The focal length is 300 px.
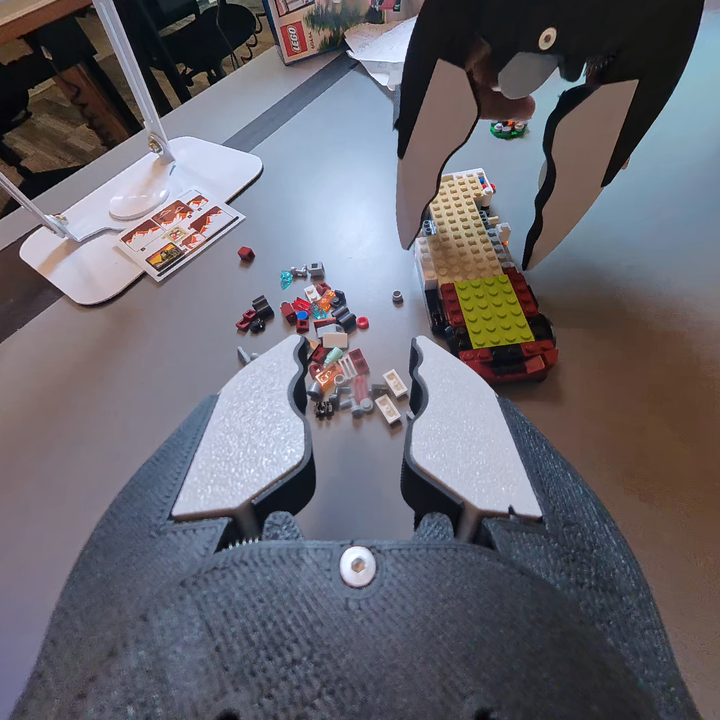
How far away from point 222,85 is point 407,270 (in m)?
0.464

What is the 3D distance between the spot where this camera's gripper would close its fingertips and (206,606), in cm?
11.1

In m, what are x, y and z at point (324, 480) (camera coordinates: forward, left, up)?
(0.164, 0.019, -0.066)

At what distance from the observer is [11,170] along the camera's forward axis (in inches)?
86.10

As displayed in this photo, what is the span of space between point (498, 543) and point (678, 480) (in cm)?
15.1

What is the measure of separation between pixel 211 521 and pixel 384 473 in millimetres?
114

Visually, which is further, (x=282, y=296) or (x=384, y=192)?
(x=384, y=192)

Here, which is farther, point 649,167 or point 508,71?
point 649,167

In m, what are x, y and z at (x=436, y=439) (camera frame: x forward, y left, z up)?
(0.078, -0.020, -0.021)

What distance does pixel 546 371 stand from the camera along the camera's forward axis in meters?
0.159

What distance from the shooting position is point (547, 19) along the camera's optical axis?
11.4 centimetres

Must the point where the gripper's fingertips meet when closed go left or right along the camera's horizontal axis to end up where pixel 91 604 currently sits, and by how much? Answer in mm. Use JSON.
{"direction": "left", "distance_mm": 42}

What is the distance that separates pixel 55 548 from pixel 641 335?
35.5 cm

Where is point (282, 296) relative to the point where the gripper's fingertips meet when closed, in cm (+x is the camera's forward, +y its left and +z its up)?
(8.8, 5.9, 4.0)

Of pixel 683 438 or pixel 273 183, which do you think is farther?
pixel 273 183

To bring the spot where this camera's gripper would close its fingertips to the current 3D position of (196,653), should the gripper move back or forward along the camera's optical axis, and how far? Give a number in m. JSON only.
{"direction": "back", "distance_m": 0.104}

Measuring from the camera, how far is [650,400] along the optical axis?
0.160m

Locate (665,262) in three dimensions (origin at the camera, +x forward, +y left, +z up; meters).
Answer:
(0.197, -0.200, 0.064)

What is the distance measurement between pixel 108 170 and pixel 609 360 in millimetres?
539

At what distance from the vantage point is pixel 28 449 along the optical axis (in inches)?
7.85

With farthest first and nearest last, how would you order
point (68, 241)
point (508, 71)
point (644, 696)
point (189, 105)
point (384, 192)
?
point (189, 105) → point (68, 241) → point (384, 192) → point (508, 71) → point (644, 696)

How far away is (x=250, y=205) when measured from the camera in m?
0.294

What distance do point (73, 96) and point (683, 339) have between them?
173.4 cm

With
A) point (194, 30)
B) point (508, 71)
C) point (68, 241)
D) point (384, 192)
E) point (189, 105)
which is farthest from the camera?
point (194, 30)

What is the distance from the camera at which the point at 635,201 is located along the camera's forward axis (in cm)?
22.5

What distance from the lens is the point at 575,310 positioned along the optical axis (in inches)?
7.52

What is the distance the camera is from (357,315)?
21.4 cm
